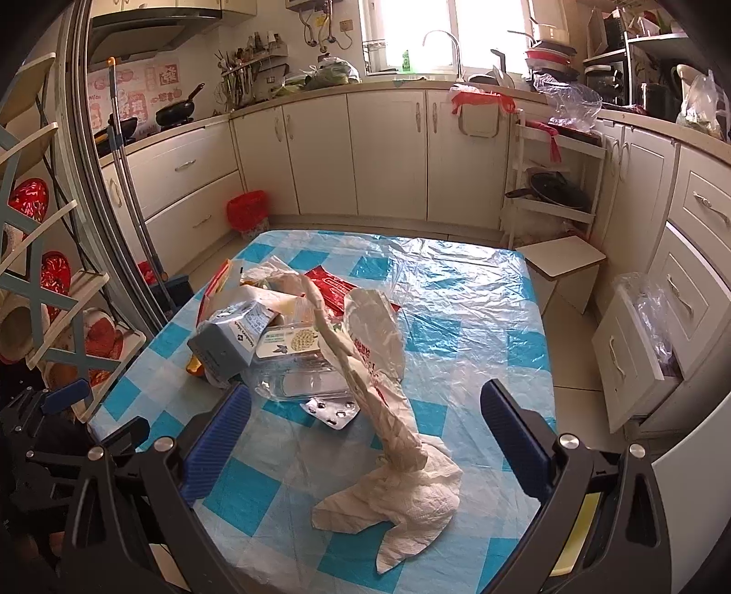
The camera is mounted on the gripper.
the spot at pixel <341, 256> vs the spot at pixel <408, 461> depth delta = 28.7 cm
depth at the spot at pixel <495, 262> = 40.1 cm
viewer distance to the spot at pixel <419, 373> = 26.8 cm
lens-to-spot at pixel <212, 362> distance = 20.4 cm
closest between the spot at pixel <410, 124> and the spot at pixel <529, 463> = the spot at pixel <529, 463>
